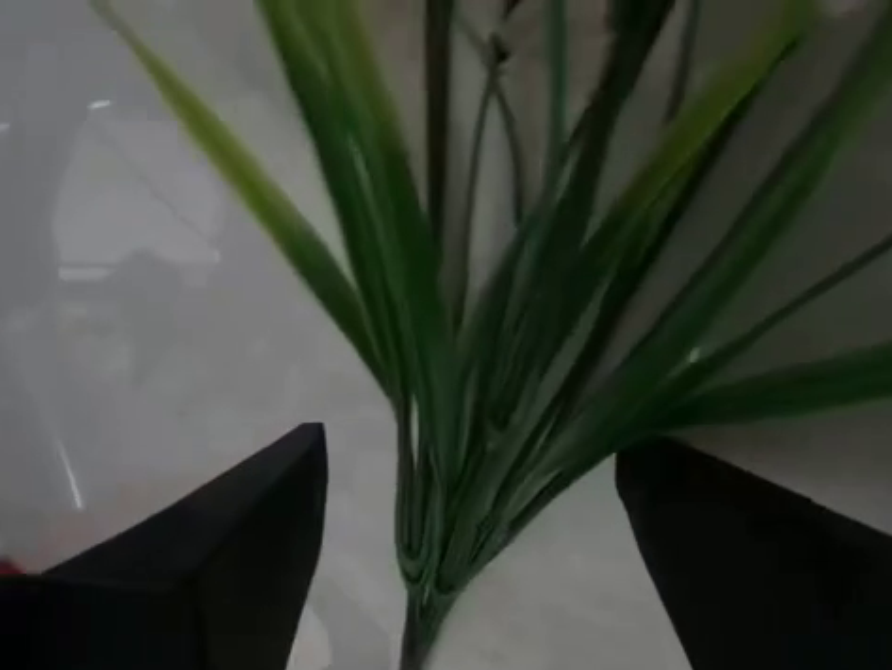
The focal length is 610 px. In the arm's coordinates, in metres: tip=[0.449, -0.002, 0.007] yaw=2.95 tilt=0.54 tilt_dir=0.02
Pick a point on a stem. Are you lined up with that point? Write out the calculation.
Stem: pixel (438, 416)
Going straight down, the gripper lands at: (515, 409)
Offset right in the picture ≈ -0.014 m
Offset up in the picture ≈ -0.005 m
Picture right, in the arm's axes = (cos(yaw), sin(yaw)) = (cos(2.95), sin(2.95)) = (-0.982, 0.190)
Picture up, in the arm's axes = (-sin(yaw), cos(yaw)) = (-0.190, -0.982)
Move = offset right × picture right + offset up × picture up = -0.014 × (-0.982, 0.190) + (-0.005) × (-0.190, -0.982) = (0.015, 0.002) m
Goal = tip + move = (0.449, -0.002) + (0.015, 0.002) = (0.464, 0.000) m
Length of the move = √(0.015² + 0.002²) = 0.015 m
Lined up (within 0.02 m)? 0.015 < 0.02, so yes
